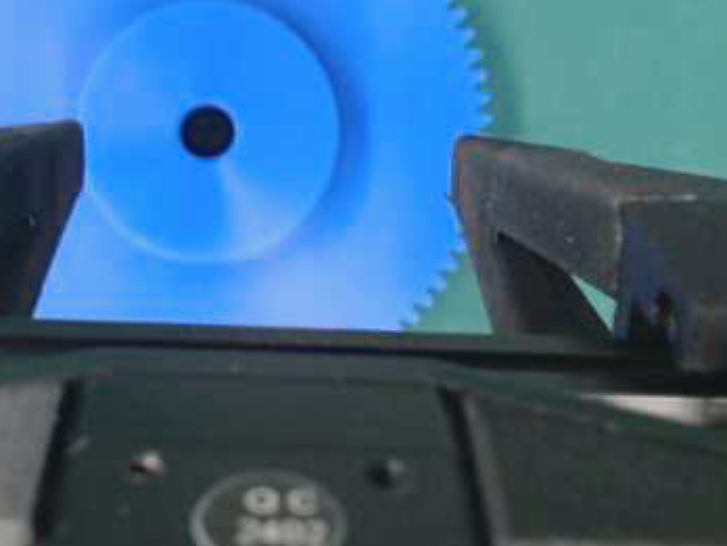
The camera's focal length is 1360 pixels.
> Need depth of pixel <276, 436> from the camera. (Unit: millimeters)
around 94 mm
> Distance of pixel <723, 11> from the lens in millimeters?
around 299 mm
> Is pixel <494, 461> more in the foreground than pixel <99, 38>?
yes
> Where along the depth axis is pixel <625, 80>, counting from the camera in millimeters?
around 299 mm
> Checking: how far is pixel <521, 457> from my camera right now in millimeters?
around 96 mm
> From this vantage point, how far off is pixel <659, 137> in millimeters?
around 301 mm
